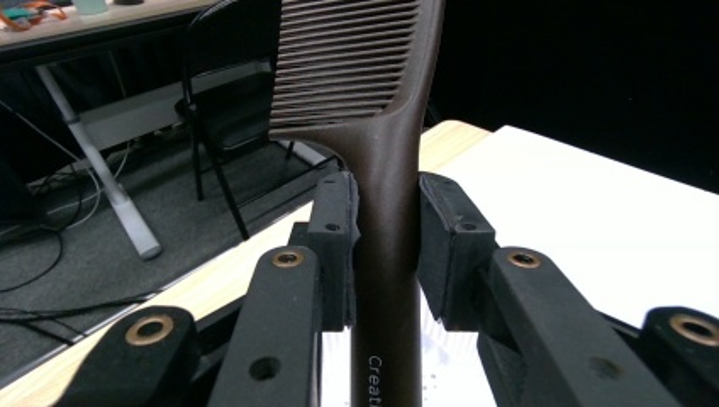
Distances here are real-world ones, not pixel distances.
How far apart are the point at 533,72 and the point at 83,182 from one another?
1.858 metres

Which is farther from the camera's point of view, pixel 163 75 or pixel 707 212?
pixel 163 75

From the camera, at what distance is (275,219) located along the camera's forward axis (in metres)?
1.389

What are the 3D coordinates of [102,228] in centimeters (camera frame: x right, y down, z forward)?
(-99.3, 9.4, 141.0)

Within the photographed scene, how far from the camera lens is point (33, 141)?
1.366m

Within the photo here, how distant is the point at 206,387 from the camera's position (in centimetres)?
6.4

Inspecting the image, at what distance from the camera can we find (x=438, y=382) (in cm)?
27.1

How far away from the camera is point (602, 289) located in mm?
332

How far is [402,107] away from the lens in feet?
0.323

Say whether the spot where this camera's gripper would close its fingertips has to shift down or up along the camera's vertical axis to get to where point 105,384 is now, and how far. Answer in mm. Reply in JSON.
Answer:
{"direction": "down", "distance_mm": 17}

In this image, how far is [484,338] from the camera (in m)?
0.080

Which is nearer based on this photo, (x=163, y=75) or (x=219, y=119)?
(x=219, y=119)

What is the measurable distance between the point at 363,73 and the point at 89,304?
1401mm

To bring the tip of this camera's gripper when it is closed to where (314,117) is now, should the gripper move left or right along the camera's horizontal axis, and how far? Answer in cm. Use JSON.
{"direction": "left", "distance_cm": 2.2}

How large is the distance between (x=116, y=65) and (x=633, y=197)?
1816mm

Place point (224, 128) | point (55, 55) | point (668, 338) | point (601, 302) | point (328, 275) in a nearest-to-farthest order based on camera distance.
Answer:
point (668, 338) < point (328, 275) < point (601, 302) < point (55, 55) < point (224, 128)

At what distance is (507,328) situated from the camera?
69mm

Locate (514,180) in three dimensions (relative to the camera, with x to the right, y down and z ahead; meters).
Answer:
(0.193, -0.029, 0.457)

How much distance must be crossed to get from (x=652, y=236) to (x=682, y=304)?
8.2 centimetres

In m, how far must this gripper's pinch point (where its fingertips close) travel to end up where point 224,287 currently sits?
0.312

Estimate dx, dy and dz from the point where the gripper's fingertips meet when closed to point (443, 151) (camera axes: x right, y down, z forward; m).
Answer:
(0.116, -0.085, 0.439)

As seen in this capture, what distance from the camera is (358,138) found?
9.9 cm

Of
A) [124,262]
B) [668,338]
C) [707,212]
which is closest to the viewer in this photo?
[668,338]

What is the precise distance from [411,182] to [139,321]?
6.9 cm

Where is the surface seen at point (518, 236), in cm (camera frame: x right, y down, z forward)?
(16.6, 3.5, 38.6)

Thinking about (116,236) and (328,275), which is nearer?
(328,275)

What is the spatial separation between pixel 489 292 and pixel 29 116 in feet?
5.869
